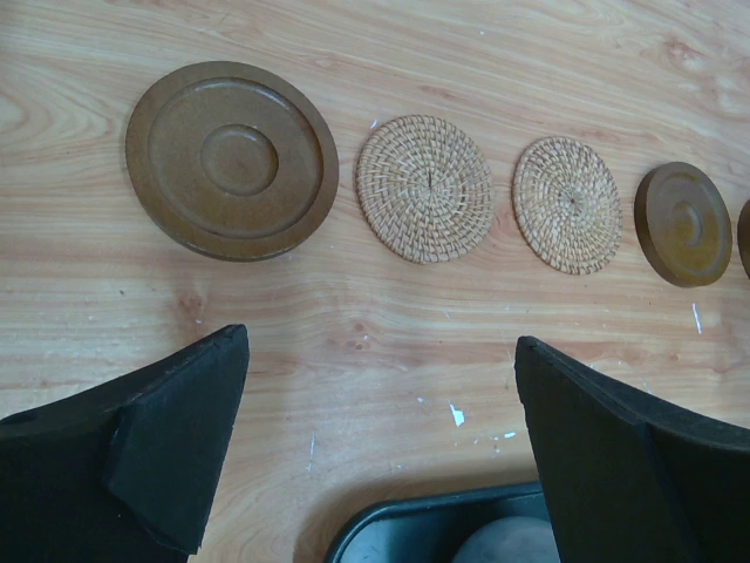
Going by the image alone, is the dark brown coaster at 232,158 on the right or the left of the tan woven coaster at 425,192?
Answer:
Left
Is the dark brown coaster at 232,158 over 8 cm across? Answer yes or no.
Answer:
Yes
